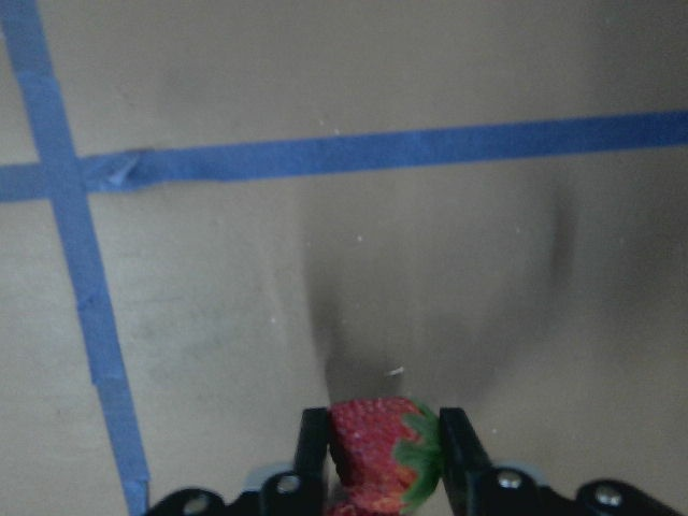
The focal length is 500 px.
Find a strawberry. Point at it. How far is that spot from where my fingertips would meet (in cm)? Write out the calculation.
Where the fingertips would meet: at (383, 439), depth ≈ 16.0 cm
Strawberry: at (385, 452), depth ≈ 13.2 cm
Ahead = object depth - fingertip depth = 13.2 - 16.0 = -2.8 cm
Right of the fingertips ≈ -0.2 cm
Down from the fingertips ≈ -0.7 cm
Straight-line distance = sqrt(ahead^2 + right^2 + down^2) = sqrt((-2.8)^2 + (-0.2)^2 + (-0.7)^2) = 2.9 cm
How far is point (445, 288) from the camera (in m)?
0.156
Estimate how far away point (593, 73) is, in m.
0.138
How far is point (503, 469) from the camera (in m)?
0.116
